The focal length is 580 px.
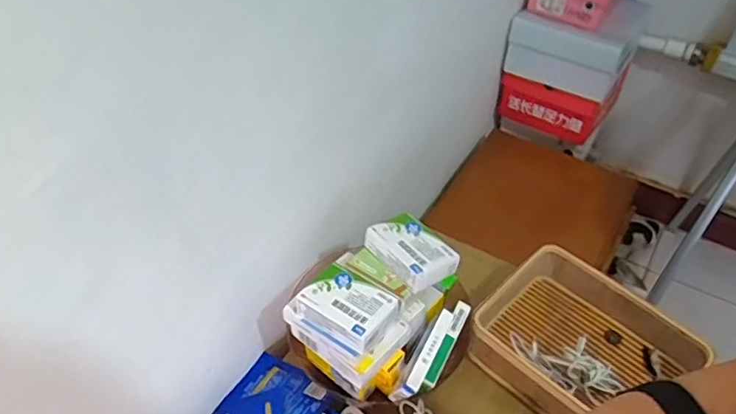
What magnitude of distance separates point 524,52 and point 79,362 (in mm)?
1037

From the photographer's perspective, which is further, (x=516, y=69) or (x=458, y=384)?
(x=516, y=69)

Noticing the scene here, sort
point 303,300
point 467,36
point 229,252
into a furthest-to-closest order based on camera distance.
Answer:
point 467,36, point 229,252, point 303,300

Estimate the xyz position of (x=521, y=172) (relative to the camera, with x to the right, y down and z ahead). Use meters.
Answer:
(0.360, -0.079, 1.345)

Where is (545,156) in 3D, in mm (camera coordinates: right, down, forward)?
(411, -114, 1325)

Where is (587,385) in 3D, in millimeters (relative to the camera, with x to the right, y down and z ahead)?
(292, 238, 741)

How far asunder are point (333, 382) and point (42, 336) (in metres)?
0.371

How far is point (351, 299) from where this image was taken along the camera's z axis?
0.685m

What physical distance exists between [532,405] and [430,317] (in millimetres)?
185

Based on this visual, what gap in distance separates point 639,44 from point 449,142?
517 millimetres

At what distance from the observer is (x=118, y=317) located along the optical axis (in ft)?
1.920

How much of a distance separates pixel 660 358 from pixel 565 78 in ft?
2.186

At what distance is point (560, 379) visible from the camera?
74.4cm

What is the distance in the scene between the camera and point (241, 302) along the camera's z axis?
77.4 centimetres

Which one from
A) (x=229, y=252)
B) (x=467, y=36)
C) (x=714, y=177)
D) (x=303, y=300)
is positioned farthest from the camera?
(x=714, y=177)

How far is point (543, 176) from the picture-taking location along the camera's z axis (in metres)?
1.327

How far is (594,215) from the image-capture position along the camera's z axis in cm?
128.5

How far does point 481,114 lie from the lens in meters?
1.341

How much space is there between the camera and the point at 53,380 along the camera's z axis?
54.8cm

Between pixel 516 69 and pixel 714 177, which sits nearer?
pixel 516 69

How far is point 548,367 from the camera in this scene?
75.1 cm

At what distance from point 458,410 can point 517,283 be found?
199 millimetres
